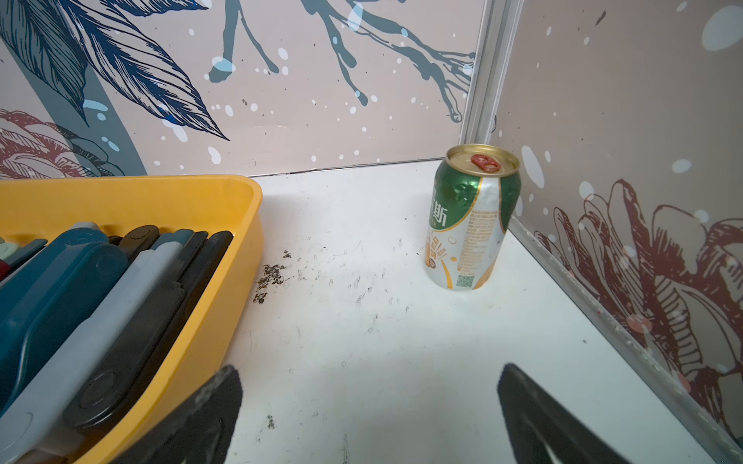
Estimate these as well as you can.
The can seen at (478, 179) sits 0.142 m from the gripper's fingertips.
